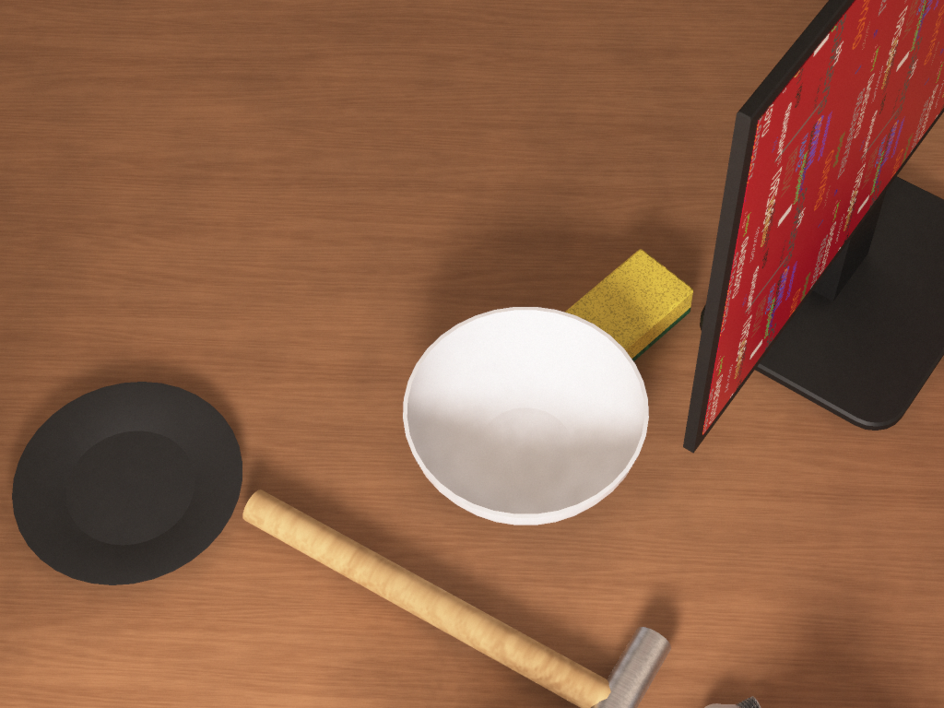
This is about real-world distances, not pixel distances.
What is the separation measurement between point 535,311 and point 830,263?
217 millimetres

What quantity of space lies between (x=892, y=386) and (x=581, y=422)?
23.3 cm

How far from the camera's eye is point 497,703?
3.758ft

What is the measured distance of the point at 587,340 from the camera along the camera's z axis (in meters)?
1.25

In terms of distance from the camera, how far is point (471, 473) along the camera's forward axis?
4.049 ft

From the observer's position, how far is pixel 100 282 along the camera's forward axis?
1341 millimetres

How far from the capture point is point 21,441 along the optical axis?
1265 millimetres

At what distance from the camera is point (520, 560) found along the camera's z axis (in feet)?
3.94

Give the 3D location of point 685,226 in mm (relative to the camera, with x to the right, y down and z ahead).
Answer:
(170, -102, 1356)

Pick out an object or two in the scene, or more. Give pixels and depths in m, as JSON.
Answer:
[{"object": "monitor", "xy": [811, 207], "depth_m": 1.025}, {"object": "bowl", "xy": [525, 415], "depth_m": 1.261}]

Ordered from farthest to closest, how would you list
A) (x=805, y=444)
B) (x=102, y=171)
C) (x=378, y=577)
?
(x=102, y=171) → (x=805, y=444) → (x=378, y=577)

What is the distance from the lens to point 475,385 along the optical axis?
4.143 ft

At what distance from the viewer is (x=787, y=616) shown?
117.4 centimetres

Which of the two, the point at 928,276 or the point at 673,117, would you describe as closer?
the point at 928,276

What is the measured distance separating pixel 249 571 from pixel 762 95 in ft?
1.83

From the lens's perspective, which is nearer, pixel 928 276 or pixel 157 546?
pixel 157 546

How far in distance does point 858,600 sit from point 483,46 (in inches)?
22.93

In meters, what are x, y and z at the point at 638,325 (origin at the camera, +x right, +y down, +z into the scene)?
(0.124, -0.021, 1.270)
